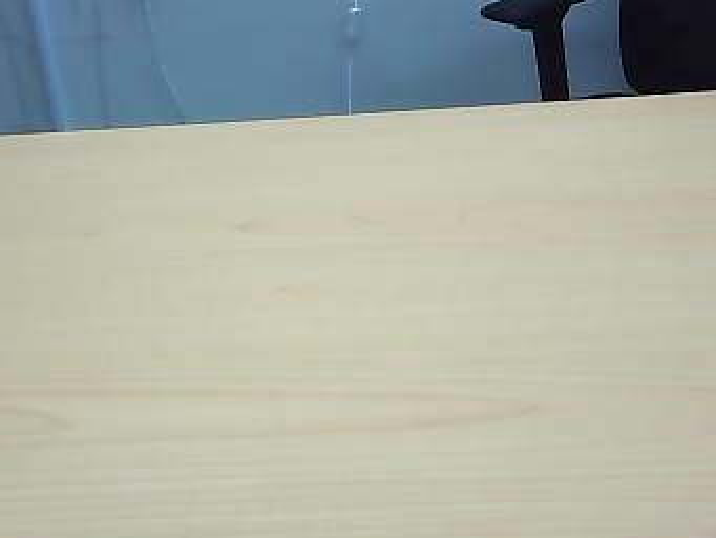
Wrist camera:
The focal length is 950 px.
i need the depth for the spot at pixel (x=616, y=507)
Give it in cm.
34.9
The spot at pixel (x=616, y=507) to the spot at pixel (x=120, y=461), how far? Give it in cm.
19.0
Estimate the distance between the camera and the spot at pixel (x=169, y=99). Give it in cm.
187.5
Give me the range from the camera to the spot at pixel (x=410, y=360). Give it in cm.
44.0
The spot at pixel (x=660, y=164): less than 100cm from camera?
Yes.
Please tell me the depth of the spot at pixel (x=120, y=461) as seen from the camera. Give it in cm.
37.9
How far away does the spot at pixel (x=32, y=387) sit from the point where this was shot? Give it in cm.
42.8
